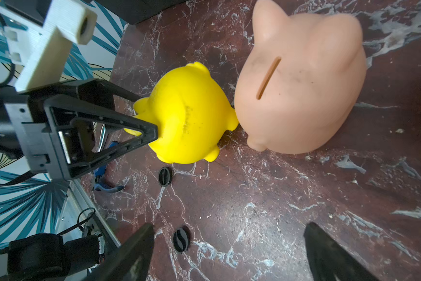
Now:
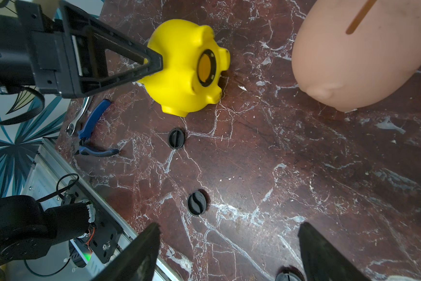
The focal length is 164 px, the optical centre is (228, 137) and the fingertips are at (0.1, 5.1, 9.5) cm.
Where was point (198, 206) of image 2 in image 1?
[181, 243]
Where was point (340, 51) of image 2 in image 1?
[257, 113]
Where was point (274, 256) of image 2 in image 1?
out of view
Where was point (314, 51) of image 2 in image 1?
[241, 110]
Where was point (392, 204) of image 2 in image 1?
[358, 252]
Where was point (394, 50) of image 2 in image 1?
[300, 112]
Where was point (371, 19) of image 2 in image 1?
[272, 86]
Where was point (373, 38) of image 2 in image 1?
[277, 103]
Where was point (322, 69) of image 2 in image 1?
[249, 127]
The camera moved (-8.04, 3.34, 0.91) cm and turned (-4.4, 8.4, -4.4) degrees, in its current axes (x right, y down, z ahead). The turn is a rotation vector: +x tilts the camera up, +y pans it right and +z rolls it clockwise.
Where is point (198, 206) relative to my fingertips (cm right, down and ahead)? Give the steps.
Same point in image 1: (181, 243)
Lens distortion: small
With the camera's turn undone = (181, 243) rotated by (4.4, -8.4, 4.4) degrees = (149, 227)
Parallax in x = 149 − 198 = -49 px
Pixels from centre = 149 − 228 = -79 px
Depth = (focal length × move right − pixels from centre × move ahead) / parallax = (164 × (-8.04) − (-79) × 0.91) / (-49) = (-1318.56 − (-71.89)) / (-49) = -1246.67 / (-49) = 25.4 cm
Right of the camera ≈ -4.6 cm
Down from the camera ≈ 10.0 cm
Offset = (right, down, depth) − fingertips = (-4.6, 10.0, 25.4) − (0.1, 5.1, 9.5) = (-4.7, 4.9, 15.9) cm
Between the fingers? no
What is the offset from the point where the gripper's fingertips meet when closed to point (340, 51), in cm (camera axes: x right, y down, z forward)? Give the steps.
Same point in image 1: (257, 113)
Lens distortion: small
With the camera's turn undone = (257, 113) rotated by (4.4, -8.4, 4.4) degrees = (235, 102)
Parallax in x = 235 − 340 = -105 px
Pixels from centre = 235 − 228 = 7 px
Depth = (focal length × move right − pixels from centre × move ahead) / parallax = (164 × (-8.04) − 7 × 0.91) / (-105) = (-1318.56 − 6.37) / (-105) = -1324.93 / (-105) = 12.6 cm
Right of the camera ≈ 8.7 cm
Down from the camera ≈ -6.2 cm
Offset = (right, down, depth) − fingertips = (8.7, -6.2, 12.6) − (0.1, 5.1, 9.5) = (8.6, -11.3, 3.1) cm
Between the fingers? no
